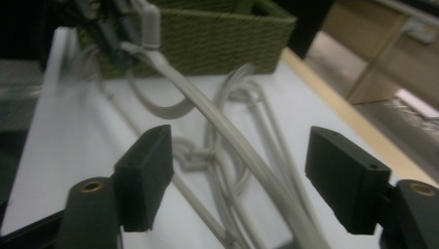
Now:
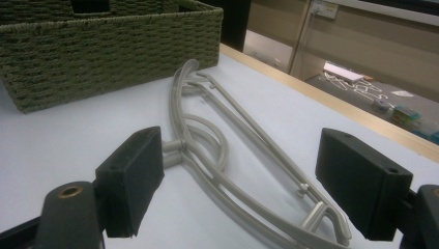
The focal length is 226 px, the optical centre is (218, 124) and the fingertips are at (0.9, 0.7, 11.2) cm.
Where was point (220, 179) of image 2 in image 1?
[233, 202]
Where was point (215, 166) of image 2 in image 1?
[233, 186]
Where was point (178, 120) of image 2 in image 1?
[215, 126]
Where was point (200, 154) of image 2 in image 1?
[224, 168]
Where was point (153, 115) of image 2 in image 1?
[194, 113]
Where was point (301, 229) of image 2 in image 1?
out of view
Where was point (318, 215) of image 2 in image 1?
out of view
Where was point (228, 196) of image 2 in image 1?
[235, 220]
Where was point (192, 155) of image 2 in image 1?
[216, 167]
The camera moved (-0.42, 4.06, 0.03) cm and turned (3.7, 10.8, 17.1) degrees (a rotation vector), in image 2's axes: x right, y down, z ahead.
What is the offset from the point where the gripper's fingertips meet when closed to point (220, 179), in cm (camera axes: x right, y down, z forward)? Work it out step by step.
In image 1: (233, 202)
Lens distortion: small
Without the rotation = (233, 202) rotated by (-3.7, -10.8, -17.1) degrees = (216, 216)
Disparity in y = 216 - 179 = 37 px
Pixels from centre = 216 - 124 = 92 px
Depth = (focal length · move down - pixels from centre · move ahead) / disparity = (226 · 4.06 - 92 · 0.03) / 37 = (917.56 - 2.76) / 37 = 914.8 / 37 = 24.7 cm
Right of the camera = (x - centre x) · depth / focal length = (220 - 218) · 24.7 / 226 = 0.2 cm
Down from the camera = (y - centre y) · depth / focal length = (179 - 124) · 24.7 / 226 = 6.0 cm
Offset = (right, down, depth) - fingertips = (0.2, 6.0, 24.7) - (0.9, 0.7, 11.2) = (-0.7, 5.3, 13.5) cm
Between the fingers? no
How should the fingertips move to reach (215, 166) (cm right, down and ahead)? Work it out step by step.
In image 1: (233, 186)
Lens distortion: small
Without the rotation = (233, 186) rotated by (-3.7, -10.8, -17.1) degrees = (211, 201)
Disparity in y = 201 - 166 = 35 px
Pixels from centre = 201 - 124 = 77 px
Depth = (focal length · move down - pixels from centre · move ahead) / disparity = (226 · 4.06 - 77 · 0.03) / 35 = (917.56 - 2.31) / 35 = 915.25 / 35 = 26.1 cm
Right of the camera = (x - centre x) · depth / focal length = (215 - 218) · 26.1 / 226 = -0.3 cm
Down from the camera = (y - centre y) · depth / focal length = (166 - 124) · 26.1 / 226 = 4.9 cm
Offset = (right, down, depth) - fingertips = (-0.3, 4.9, 26.1) - (0.9, 0.7, 11.2) = (-1.2, 4.2, 14.9) cm
Between the fingers? no
